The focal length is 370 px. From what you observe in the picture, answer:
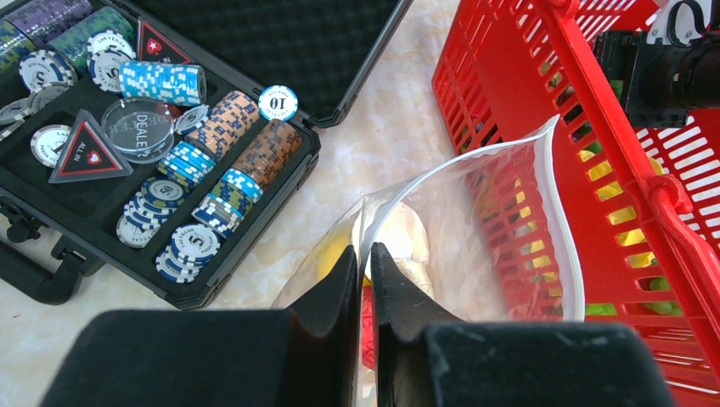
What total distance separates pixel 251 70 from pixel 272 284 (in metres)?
0.229

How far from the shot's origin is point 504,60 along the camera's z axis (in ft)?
1.078

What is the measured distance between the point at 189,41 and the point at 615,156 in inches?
15.84

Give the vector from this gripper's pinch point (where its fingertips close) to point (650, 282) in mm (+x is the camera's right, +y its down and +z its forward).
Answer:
(184, 32, 85)

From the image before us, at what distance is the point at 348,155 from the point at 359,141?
0.084ft

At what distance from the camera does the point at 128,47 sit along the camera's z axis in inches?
14.33

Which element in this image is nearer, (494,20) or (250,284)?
(494,20)

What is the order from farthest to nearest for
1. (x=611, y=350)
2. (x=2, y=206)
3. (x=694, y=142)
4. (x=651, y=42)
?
(x=694, y=142) > (x=651, y=42) > (x=2, y=206) > (x=611, y=350)

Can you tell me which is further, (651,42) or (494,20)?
(651,42)

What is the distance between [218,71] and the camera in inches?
15.08

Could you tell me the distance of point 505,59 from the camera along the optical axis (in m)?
0.327

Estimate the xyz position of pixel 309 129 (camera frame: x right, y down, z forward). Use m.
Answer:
(-0.062, -0.081, 0.401)

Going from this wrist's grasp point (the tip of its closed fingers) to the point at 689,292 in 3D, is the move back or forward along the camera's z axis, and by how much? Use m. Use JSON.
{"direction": "forward", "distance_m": 0.052}

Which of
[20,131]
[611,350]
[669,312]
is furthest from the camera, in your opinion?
[20,131]

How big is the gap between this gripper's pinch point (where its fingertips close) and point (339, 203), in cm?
27.1

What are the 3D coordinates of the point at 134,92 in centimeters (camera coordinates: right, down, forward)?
(-21.7, -10.4, 34.0)

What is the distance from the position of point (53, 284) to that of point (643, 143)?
0.682m

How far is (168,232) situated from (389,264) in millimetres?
264

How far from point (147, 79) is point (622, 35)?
476mm

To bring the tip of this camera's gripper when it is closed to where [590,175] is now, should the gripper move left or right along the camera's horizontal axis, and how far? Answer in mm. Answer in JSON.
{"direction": "right", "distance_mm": 160}

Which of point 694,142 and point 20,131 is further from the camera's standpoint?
point 694,142

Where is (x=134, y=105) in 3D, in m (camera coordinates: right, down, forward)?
(-0.215, -0.091, 0.337)

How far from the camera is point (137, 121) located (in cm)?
33.3

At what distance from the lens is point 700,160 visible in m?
0.430

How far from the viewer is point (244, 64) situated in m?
0.396

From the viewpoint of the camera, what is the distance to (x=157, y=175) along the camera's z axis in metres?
0.335

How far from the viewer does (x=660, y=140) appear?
47.0cm
